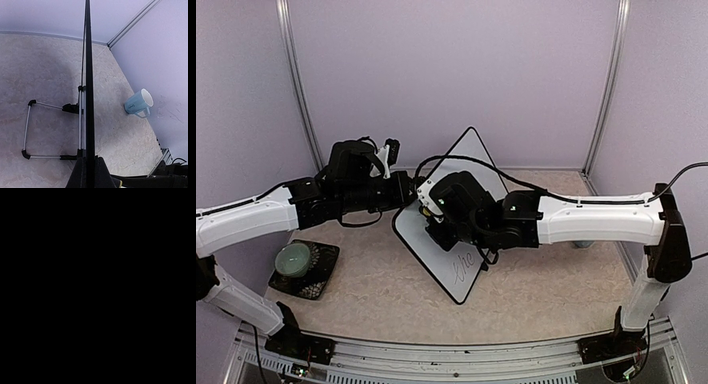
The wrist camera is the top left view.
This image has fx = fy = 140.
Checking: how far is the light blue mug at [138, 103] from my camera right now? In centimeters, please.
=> 54.0
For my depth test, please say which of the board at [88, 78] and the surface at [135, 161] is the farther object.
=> surface at [135, 161]
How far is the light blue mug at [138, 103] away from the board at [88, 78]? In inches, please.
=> 18.4
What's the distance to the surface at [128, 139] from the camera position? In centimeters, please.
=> 52.3
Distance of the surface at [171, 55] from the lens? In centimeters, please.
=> 62.6
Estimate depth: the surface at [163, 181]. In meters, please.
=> 0.106
